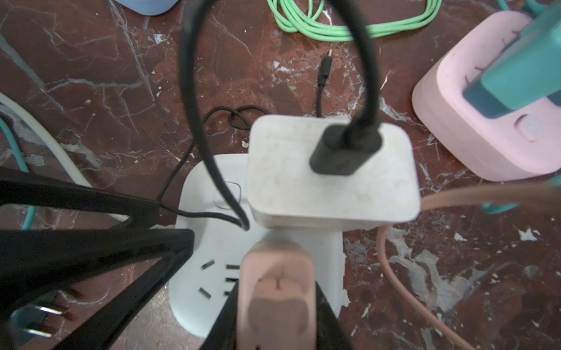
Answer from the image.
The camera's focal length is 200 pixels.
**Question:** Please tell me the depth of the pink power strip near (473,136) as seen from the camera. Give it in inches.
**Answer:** about 5.2 inches

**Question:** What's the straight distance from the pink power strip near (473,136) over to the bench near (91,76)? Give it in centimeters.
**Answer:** about 30.0 centimeters

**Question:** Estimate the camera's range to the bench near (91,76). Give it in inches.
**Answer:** about 6.8 inches

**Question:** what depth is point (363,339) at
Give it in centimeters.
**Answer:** about 13.2 centimeters

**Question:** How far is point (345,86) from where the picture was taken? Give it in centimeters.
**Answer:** about 16.8 centimeters

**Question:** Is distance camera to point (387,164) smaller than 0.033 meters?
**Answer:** no

